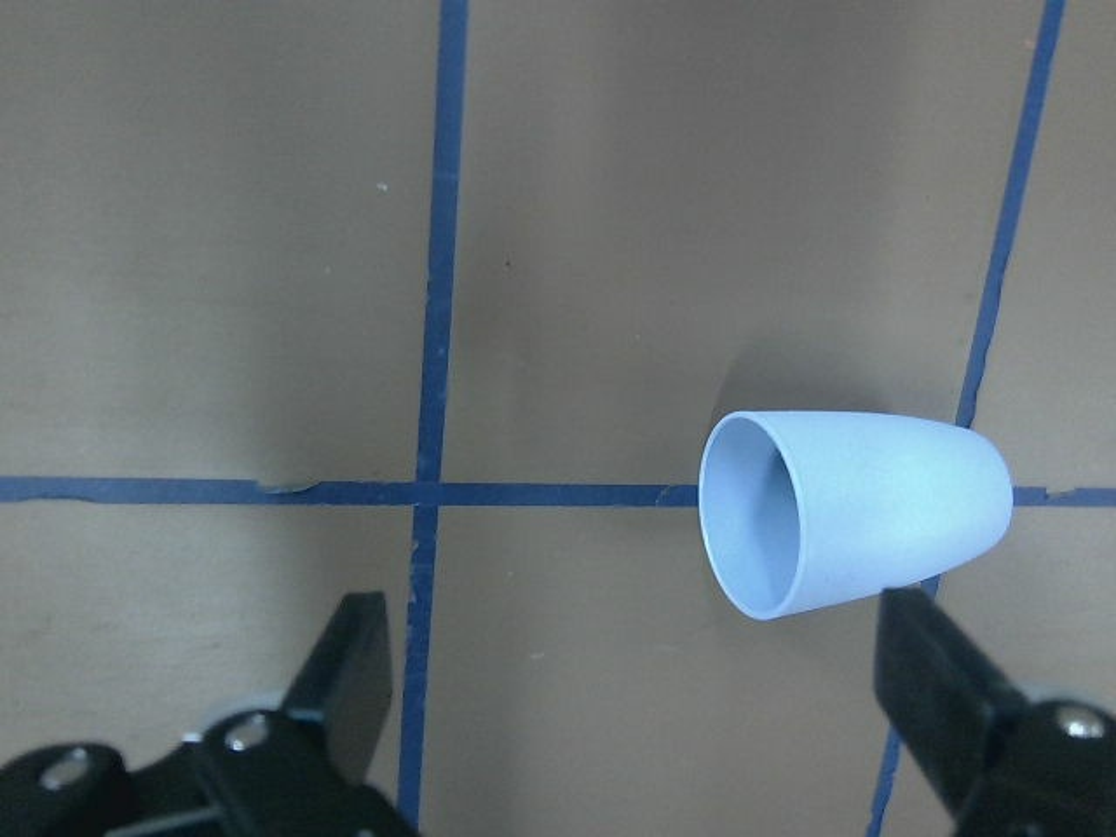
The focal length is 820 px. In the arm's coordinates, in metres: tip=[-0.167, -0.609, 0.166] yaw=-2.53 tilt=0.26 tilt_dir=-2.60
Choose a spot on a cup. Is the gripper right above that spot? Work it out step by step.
Cup: pixel (855, 517)
Where the gripper would land: (495, 419)
Gap right in the image ~ 0.115 m
Gap up in the image ~ -0.027 m
Image right, in the arm's axes = (cos(yaw), sin(yaw)) = (cos(-2.53), sin(-2.53)) = (-0.819, -0.574)
Image up, in the arm's axes = (-sin(yaw), cos(yaw)) = (0.574, -0.819)
Move = gap right * image right + gap up * image up = 0.115 * (-0.819, -0.574) + (-0.027) * (0.574, -0.819) = (-0.110, -0.044) m
New position = tip + move = (-0.167, -0.609) + (-0.110, -0.044) = (-0.277, -0.653) m
Distance to move = sqrt((-0.110)**2 + (-0.044)**2) = 0.118 m
Lined up (within 0.02 m)? 0.118 >= 0.02, so no
